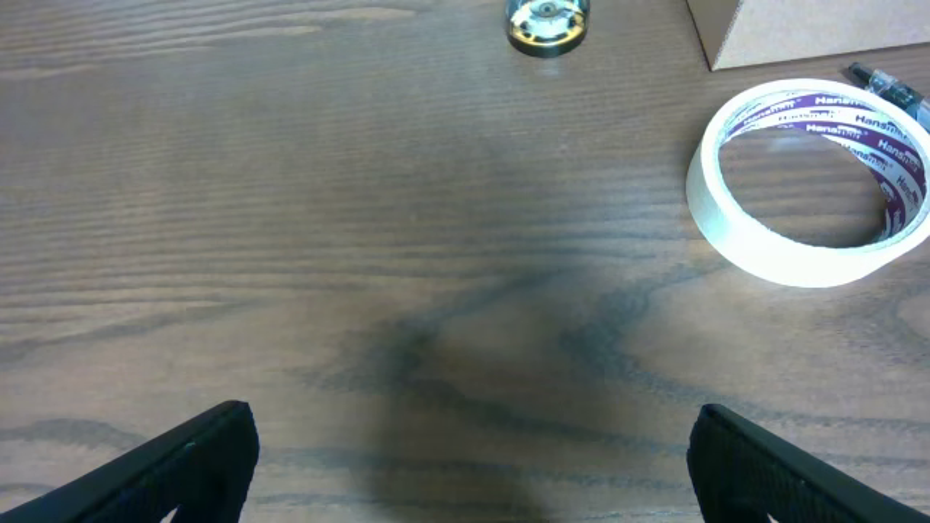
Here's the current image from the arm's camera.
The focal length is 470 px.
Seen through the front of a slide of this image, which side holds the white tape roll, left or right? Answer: right
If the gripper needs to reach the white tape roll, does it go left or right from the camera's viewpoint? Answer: right
